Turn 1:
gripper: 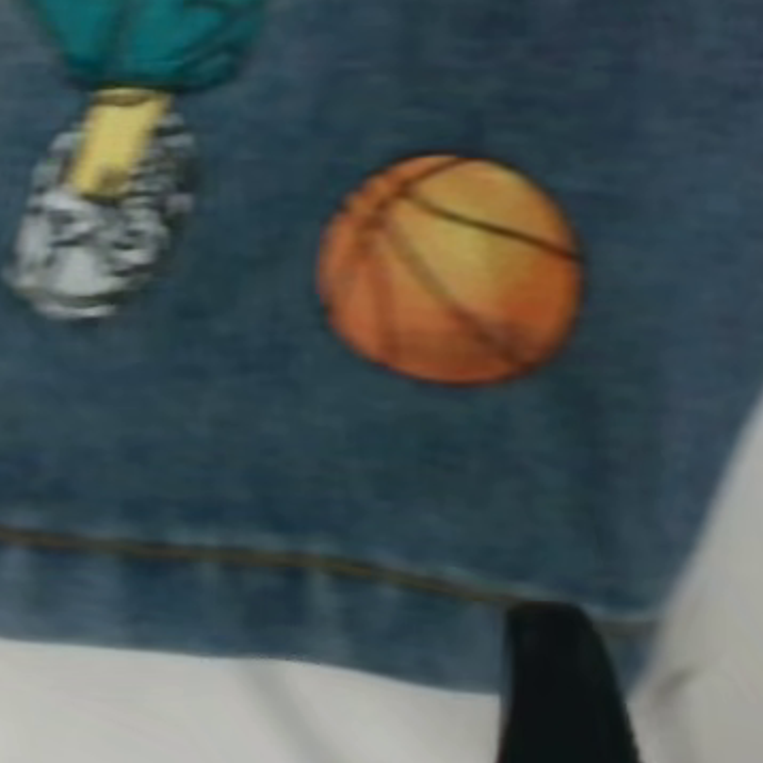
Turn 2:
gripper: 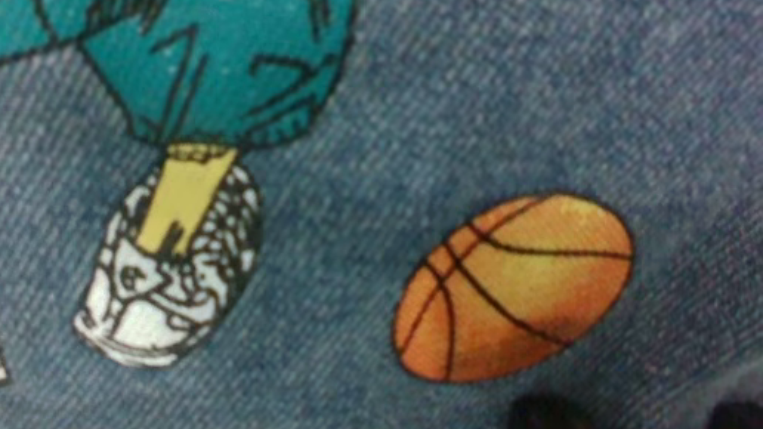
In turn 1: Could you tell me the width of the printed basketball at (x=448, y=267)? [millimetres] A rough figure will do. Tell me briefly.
Maybe 32 mm.
